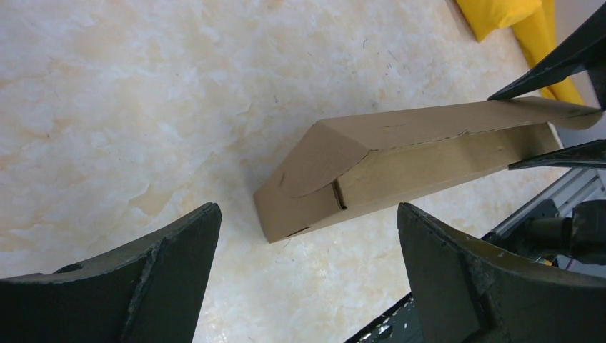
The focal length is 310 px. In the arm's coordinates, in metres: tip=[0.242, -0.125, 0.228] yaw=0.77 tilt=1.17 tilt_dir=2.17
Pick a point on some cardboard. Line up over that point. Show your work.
Cardboard: pixel (335, 174)
Spot straight below the gripper: (235, 235)
Gap right in the image ~ 0.021 m
Gap up in the image ~ 0.023 m
Image right, in the arm's axes = (cos(yaw), sin(yaw)) = (cos(0.77), sin(0.77)) = (0.718, 0.696)
Image up, in the arm's axes = (-sin(yaw), cos(yaw)) = (-0.696, 0.718)
Move = gap right * image right + gap up * image up = 0.021 * (0.718, 0.696) + 0.023 * (-0.696, 0.718) = (-0.001, 0.031) m
Target = tip + move = (0.242, -0.125) + (-0.001, 0.031) = (0.241, -0.094) m
Distance to move = sqrt((-0.001)**2 + 0.031**2) = 0.031 m
Already lined up (within 0.02 m)? 0.031 >= 0.02, so no
